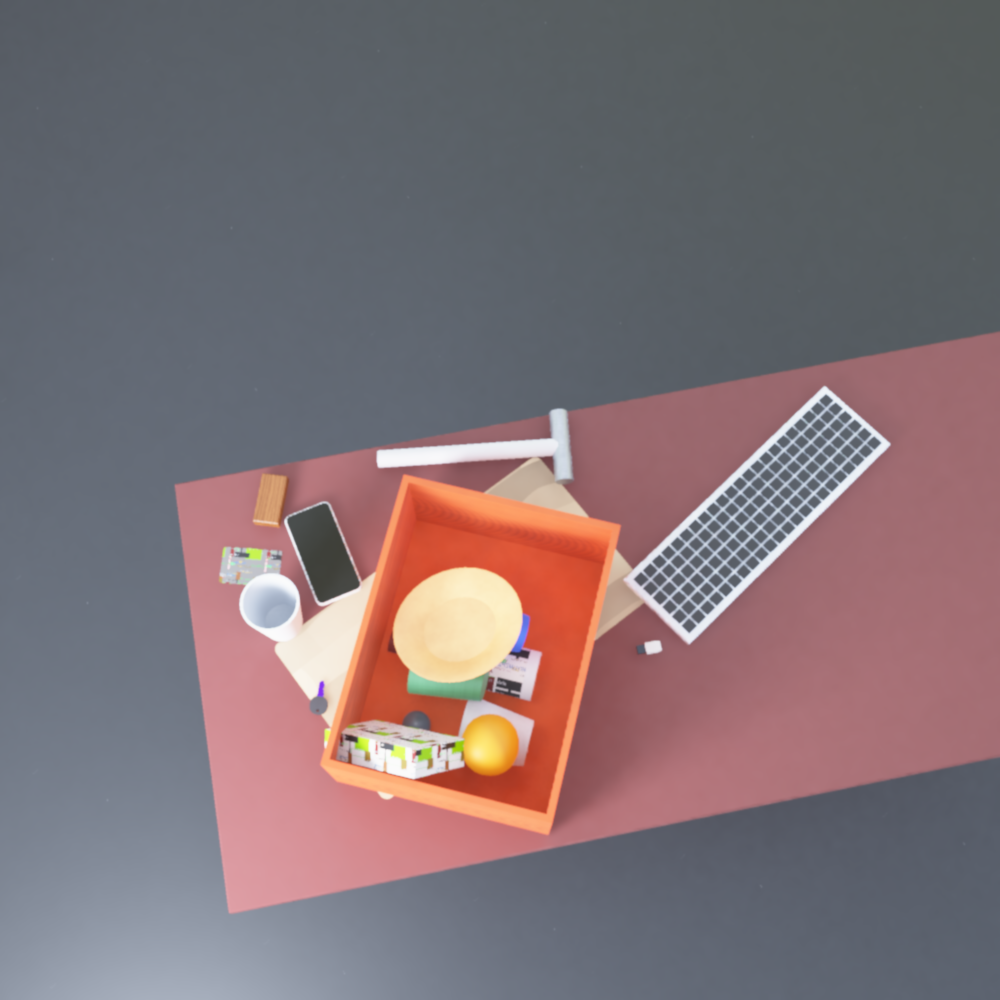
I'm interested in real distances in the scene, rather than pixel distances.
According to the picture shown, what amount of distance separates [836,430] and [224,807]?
1036 mm

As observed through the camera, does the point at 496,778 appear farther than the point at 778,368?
No

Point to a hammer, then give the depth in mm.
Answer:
(495, 451), 1978 mm

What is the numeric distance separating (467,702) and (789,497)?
0.57 meters

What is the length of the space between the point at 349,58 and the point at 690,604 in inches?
69.17

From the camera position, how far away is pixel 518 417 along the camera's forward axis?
2.79 meters

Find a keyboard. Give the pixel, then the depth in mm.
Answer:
[755, 514], 1955 mm

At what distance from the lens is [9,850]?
8.246 ft

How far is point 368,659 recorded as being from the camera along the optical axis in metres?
1.82

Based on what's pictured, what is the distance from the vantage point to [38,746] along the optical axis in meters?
2.58

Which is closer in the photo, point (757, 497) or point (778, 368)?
point (757, 497)

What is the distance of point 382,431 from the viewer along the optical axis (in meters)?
2.78

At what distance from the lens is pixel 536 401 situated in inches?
110.21

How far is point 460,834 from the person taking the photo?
5.992 ft

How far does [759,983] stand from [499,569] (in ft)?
3.38

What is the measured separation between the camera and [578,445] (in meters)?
2.01

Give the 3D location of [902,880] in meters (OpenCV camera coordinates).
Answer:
(0.747, 0.706, 2.487)

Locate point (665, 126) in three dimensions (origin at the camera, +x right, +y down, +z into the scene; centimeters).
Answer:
(37.2, -83.9, 301.2)

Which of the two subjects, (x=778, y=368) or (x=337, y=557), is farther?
(x=778, y=368)
